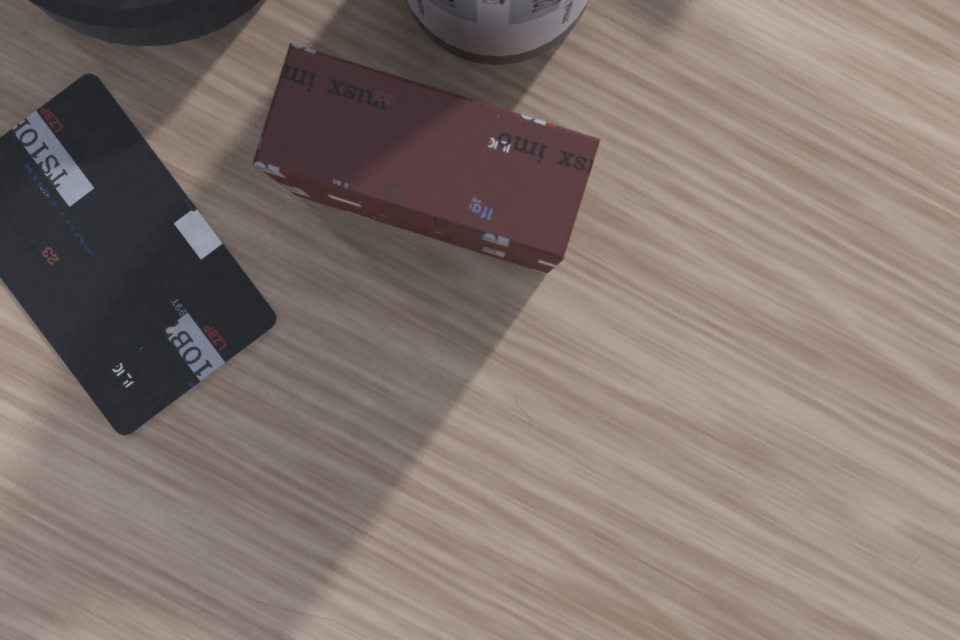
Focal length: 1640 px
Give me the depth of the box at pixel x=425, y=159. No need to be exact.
Maybe 36 cm.
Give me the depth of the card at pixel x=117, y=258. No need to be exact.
Maybe 45 cm.
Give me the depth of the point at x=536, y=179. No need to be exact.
Maybe 36 cm.
